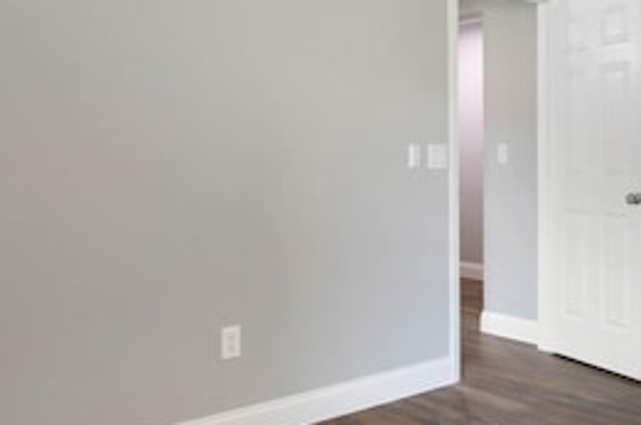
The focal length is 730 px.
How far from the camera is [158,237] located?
9.85ft

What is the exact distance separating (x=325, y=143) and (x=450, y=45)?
0.91 metres

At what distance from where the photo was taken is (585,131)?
3888mm

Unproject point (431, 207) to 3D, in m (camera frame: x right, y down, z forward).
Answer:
(0.58, -0.03, 3.72)

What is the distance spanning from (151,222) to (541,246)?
2.33 metres

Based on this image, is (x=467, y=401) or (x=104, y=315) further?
(x=467, y=401)

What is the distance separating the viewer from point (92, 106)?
2848mm

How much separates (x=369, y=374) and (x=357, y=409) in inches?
6.4

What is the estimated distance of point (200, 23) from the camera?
9.96 ft

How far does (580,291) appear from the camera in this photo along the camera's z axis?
402cm

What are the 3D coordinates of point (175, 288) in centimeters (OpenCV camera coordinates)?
(-52, 28, 306)

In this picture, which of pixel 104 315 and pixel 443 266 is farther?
pixel 443 266

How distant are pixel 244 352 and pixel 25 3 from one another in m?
1.55

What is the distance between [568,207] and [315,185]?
5.28ft

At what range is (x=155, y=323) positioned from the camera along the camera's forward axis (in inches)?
119

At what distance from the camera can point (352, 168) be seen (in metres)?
3.45

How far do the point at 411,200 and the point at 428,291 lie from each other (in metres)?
0.48

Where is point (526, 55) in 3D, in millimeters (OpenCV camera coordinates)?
(1304, -994, 4405)

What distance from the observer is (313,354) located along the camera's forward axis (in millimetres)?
3404

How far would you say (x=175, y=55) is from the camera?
2994 mm

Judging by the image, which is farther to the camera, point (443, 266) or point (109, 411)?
point (443, 266)
